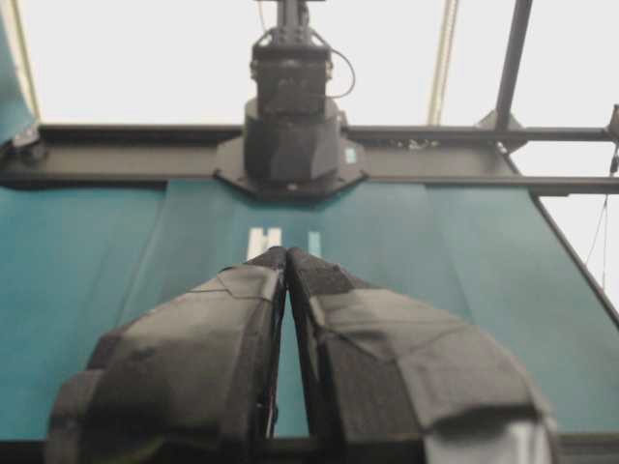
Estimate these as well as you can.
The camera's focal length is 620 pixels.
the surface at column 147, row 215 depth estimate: 78.9 cm
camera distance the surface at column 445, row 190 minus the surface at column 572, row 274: 17.3 cm
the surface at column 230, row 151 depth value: 93.5 cm
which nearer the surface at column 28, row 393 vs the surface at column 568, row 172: The surface at column 28, row 393
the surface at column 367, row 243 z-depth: 73.0 cm
